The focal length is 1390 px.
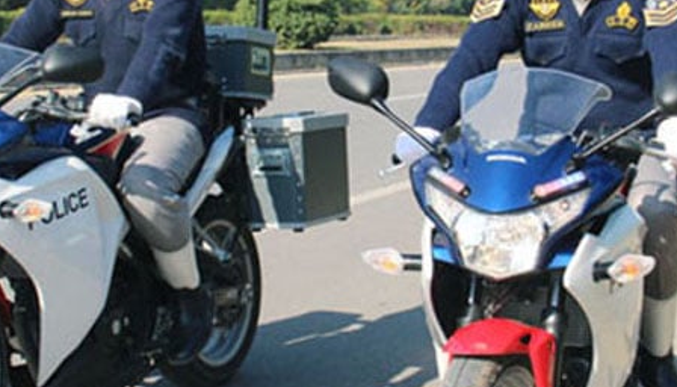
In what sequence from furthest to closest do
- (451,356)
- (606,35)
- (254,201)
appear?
(254,201) → (606,35) → (451,356)

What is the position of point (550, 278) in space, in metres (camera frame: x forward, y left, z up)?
(3.72, -0.57, -0.23)

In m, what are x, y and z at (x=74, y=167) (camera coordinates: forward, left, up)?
(4.40, 0.84, 0.08)

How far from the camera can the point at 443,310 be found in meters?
3.91

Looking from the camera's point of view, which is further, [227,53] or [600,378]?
[227,53]

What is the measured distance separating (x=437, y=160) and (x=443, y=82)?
0.85m

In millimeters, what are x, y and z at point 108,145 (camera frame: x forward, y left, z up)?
(4750, 789, 163)

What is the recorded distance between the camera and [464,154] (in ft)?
12.3

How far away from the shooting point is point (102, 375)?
15.1 feet

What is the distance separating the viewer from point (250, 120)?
19.0ft

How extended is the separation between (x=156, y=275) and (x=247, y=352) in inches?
34.7

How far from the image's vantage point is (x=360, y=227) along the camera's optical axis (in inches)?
371

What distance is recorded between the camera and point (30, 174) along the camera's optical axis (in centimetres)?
420

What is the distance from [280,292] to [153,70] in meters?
2.56

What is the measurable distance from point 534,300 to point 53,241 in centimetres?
148

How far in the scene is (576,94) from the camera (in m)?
3.96

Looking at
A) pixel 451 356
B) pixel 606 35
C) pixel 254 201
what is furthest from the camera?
pixel 254 201

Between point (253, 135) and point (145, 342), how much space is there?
3.83 ft

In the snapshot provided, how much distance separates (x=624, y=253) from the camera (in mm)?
3855

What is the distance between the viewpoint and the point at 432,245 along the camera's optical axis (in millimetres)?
3804

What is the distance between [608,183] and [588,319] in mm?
369

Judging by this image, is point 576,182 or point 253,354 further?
point 253,354

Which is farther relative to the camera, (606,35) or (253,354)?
(253,354)
